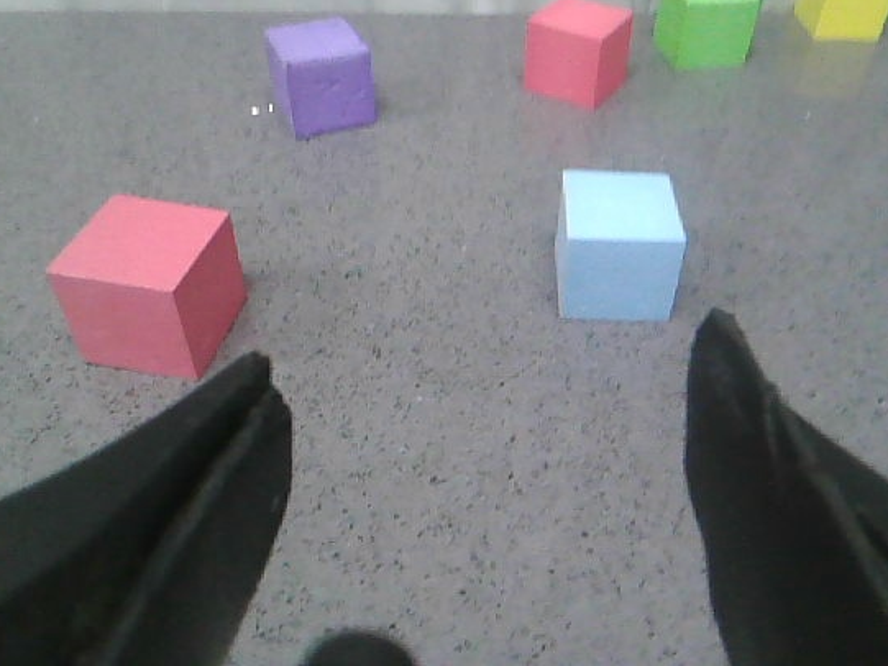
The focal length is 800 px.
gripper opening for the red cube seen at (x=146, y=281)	9 cm
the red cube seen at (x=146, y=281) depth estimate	35 cm
